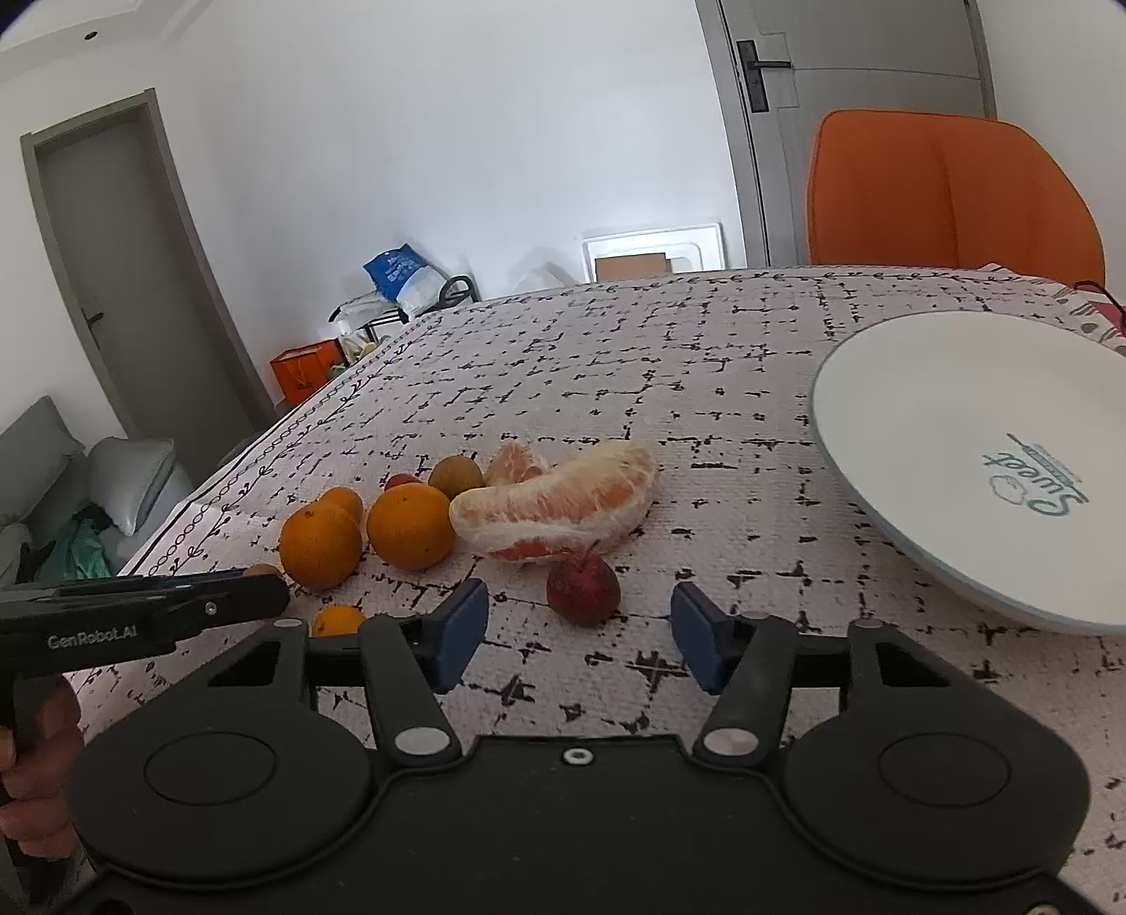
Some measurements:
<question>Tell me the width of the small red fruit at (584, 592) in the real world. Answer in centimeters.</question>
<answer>around 2.4 centimeters</answer>
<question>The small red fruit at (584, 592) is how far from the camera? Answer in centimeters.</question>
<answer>around 17.1 centimeters</answer>
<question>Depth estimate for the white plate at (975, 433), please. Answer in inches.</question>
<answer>around 7.5 inches</answer>
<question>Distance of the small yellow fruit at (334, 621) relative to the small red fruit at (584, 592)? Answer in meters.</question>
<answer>around 0.095 meters</answer>
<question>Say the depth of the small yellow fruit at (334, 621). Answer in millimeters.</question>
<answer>around 176 millimeters</answer>
